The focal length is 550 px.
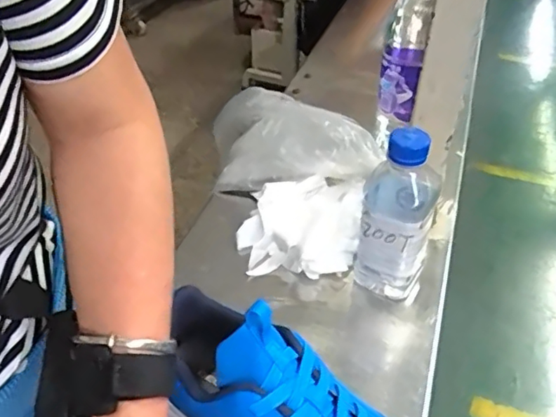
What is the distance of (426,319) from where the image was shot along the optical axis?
1.619 ft

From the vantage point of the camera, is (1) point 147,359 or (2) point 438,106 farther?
(2) point 438,106

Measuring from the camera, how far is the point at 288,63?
6.406ft

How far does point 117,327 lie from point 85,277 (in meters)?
0.037

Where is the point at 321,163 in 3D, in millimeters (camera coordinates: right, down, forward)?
(46, -48, 590)

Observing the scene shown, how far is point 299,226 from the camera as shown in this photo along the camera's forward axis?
56.1 cm

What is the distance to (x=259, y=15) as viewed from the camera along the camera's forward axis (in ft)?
6.637

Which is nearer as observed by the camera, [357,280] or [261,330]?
[261,330]

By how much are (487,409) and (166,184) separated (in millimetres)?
327

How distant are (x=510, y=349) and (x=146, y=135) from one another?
377mm

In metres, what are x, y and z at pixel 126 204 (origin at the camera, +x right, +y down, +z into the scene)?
(-0.085, -0.002, 0.308)

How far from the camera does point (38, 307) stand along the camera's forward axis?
376mm

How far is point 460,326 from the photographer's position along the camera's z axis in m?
0.506

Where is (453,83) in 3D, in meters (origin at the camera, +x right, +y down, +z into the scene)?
(0.145, -0.104, 0.460)

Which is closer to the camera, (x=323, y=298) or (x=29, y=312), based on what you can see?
(x=29, y=312)

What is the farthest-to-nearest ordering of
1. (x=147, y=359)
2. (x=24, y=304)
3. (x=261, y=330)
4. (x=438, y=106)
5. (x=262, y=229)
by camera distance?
(x=262, y=229)
(x=438, y=106)
(x=24, y=304)
(x=261, y=330)
(x=147, y=359)

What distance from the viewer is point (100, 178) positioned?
0.303m

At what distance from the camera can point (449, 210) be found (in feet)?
1.975

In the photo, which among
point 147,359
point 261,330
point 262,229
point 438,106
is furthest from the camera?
point 262,229

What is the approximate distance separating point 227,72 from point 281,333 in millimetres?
2357

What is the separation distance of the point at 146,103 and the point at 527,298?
410 millimetres

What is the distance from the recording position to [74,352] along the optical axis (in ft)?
0.996

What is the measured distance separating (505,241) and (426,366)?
0.192 m
